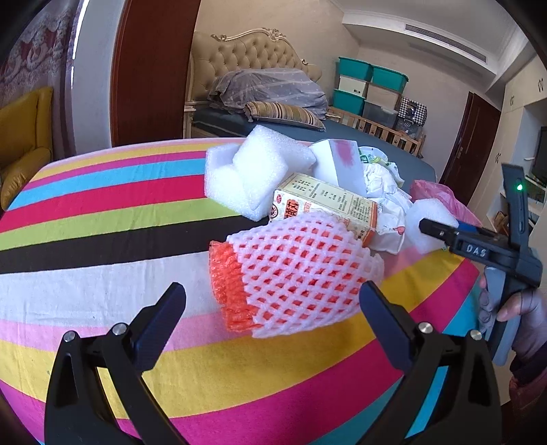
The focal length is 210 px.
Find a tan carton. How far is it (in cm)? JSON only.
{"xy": [303, 193], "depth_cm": 19.2}
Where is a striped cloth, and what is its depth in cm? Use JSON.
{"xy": [97, 235], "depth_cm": 16.7}
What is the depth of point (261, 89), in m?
1.520
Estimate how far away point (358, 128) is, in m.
3.018
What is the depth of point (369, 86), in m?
2.594
